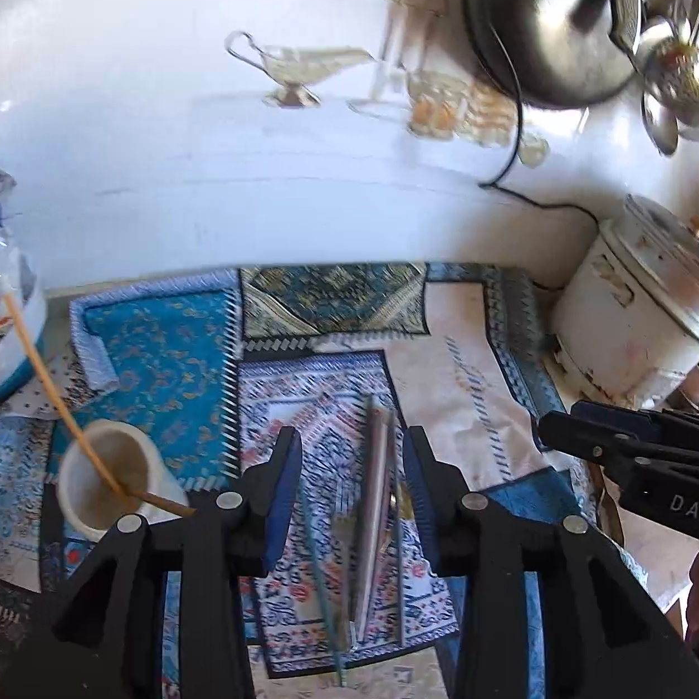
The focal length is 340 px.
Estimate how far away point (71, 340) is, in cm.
33.2
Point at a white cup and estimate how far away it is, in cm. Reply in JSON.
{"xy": [88, 503], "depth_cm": 18.1}
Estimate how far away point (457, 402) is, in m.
0.387
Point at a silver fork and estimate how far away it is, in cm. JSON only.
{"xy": [345, 498], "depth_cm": 29.7}
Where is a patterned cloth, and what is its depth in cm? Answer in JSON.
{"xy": [369, 297], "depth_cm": 44.9}
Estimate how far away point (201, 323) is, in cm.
40.1
